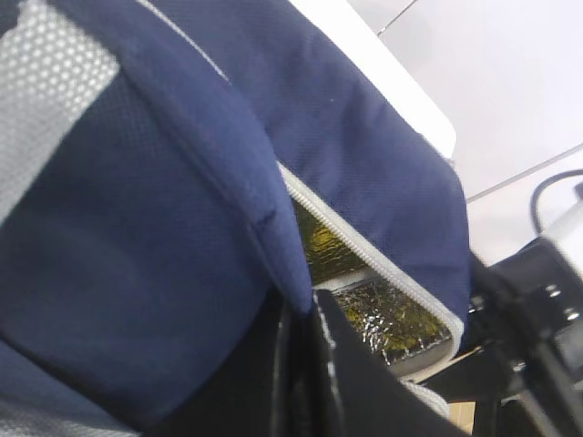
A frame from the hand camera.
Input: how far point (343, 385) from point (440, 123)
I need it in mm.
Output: 749
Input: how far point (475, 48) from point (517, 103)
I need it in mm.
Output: 132
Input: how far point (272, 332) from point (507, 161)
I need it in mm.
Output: 914
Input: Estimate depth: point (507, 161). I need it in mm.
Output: 893
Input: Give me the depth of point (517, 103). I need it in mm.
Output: 804
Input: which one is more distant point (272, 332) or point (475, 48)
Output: point (475, 48)
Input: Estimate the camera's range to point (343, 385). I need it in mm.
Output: 78
